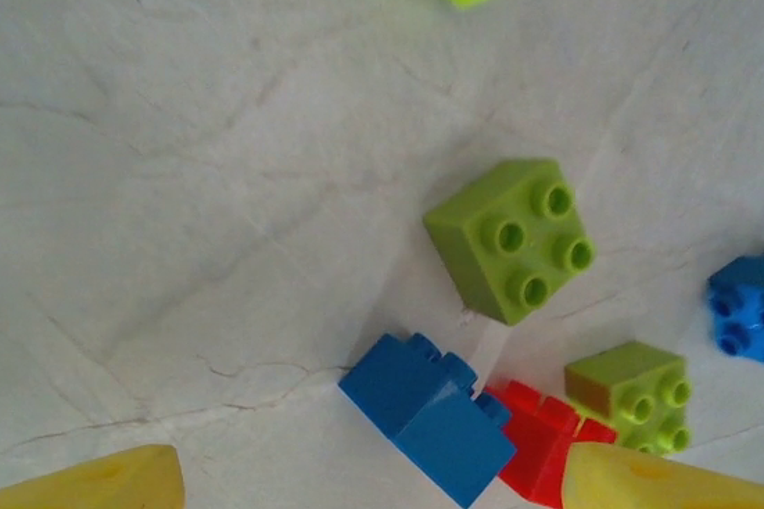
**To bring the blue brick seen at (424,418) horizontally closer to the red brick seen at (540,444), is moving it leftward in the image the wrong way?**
Yes.

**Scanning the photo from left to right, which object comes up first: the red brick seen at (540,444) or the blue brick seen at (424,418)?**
The blue brick.

